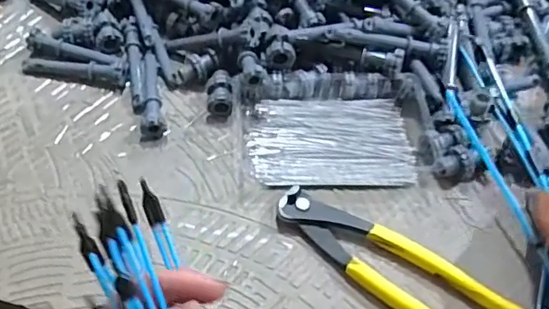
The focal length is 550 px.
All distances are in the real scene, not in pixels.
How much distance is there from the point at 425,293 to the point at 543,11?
11.59 inches

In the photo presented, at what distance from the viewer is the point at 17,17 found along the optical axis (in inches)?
19.85

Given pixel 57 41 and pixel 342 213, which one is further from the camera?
pixel 57 41

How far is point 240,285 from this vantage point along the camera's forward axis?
0.367 m

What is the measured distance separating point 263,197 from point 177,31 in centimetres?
18.3

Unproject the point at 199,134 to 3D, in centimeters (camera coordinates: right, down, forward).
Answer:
(-6.1, -1.6, 44.0)

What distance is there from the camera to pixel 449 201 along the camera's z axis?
16.56 inches

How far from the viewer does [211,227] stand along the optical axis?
0.392 meters

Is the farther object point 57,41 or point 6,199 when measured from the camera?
point 57,41

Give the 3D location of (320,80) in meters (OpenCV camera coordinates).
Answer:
(0.035, -0.060, 0.457)

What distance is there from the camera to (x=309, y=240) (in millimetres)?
388

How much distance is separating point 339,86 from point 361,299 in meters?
0.176

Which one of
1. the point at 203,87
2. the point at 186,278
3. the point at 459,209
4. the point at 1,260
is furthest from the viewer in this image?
the point at 203,87

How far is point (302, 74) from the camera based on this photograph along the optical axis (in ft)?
1.495

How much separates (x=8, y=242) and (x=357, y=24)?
0.316 meters

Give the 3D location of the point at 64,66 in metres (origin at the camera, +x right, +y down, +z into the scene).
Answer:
(-0.179, -0.075, 0.453)

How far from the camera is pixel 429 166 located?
1.417 ft

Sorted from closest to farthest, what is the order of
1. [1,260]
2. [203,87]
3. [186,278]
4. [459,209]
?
[186,278], [1,260], [459,209], [203,87]

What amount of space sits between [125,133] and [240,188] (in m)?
0.105

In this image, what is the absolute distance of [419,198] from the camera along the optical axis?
0.420 m

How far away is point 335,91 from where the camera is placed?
0.459m

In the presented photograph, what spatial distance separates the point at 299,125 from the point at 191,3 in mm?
142

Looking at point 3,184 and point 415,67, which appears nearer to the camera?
point 3,184
